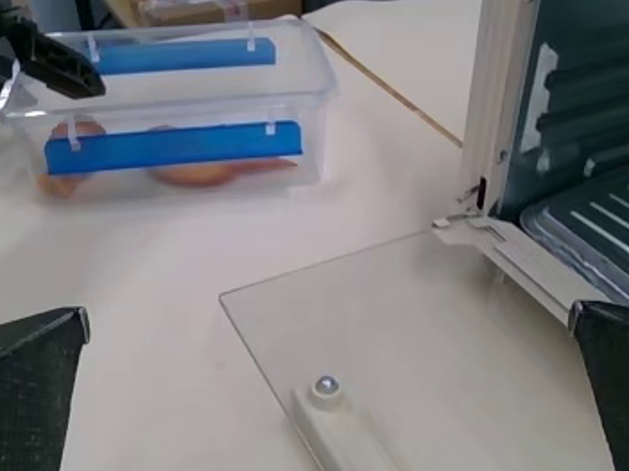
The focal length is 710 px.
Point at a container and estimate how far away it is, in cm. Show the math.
Location: (223, 101)
Endpoints: (5, 121), (327, 101)
Apparent size = √((327 - 5)² + (121 - 101)²) = 323 px
True size ≈ 17.4 cm
Distance = focal length × true size / apparent size = 710 × 17.4 / 323 = 38.2 cm
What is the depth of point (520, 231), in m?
0.34
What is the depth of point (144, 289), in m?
0.38
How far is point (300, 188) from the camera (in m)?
0.45
